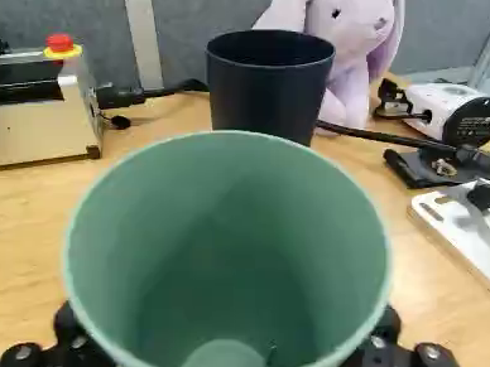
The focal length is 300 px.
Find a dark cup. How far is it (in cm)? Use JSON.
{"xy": [267, 75], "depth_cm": 17.3}
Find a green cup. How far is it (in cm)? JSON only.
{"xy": [227, 254], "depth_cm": 15.5}
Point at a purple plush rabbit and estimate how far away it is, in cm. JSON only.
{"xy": [347, 1], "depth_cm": 33.7}
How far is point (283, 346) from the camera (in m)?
0.170
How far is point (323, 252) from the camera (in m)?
0.116
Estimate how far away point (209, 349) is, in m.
0.197
